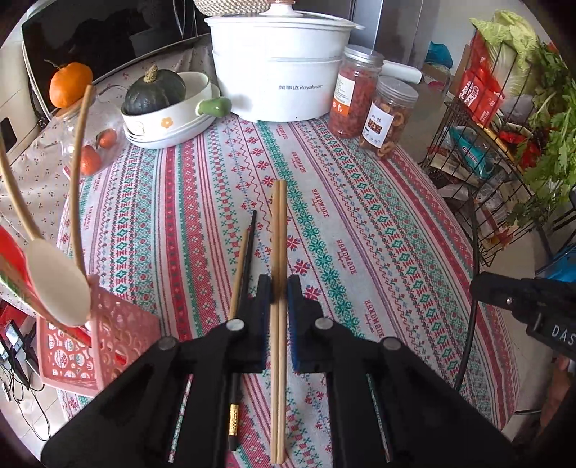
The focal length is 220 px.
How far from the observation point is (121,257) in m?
0.20

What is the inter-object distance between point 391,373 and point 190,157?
318mm

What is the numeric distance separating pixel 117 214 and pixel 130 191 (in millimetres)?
38

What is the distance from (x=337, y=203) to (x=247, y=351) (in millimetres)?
213

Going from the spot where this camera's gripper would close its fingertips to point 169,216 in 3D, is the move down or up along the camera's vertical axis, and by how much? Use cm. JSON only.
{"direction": "up", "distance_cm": 4.7}

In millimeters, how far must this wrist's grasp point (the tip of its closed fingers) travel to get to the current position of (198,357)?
76

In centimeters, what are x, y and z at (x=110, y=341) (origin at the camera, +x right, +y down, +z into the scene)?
(-10.1, 6.9, 9.1)

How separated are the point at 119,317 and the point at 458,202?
57.1 centimetres

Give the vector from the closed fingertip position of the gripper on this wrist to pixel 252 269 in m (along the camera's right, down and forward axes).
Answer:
(-0.024, 0.007, 0.078)

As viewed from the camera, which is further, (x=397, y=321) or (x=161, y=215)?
(x=161, y=215)

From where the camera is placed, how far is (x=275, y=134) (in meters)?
0.32

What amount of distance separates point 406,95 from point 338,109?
0.359 ft

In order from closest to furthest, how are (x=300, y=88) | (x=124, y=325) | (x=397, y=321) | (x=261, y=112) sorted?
(x=124, y=325), (x=397, y=321), (x=300, y=88), (x=261, y=112)

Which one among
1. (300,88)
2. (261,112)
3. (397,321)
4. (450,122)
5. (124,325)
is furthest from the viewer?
(450,122)

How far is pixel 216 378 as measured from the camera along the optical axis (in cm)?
5.1

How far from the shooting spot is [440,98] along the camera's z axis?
1.46 metres

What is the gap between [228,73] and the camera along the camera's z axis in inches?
10.31

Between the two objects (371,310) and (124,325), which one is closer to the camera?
(124,325)

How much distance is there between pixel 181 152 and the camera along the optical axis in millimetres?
291

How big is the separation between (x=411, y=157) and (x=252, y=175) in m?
0.26

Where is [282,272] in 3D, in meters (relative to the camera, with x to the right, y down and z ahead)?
(0.002, 0.026, 0.125)

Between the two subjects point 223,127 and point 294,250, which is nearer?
point 294,250

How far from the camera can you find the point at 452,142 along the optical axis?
13.41 inches

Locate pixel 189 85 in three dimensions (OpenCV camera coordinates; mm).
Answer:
(-144, -227, 285)

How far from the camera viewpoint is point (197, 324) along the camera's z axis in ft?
0.58

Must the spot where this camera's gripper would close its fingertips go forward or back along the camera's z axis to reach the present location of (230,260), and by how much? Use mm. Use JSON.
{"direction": "forward", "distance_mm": 81}

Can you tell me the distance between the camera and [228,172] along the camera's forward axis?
27.2cm
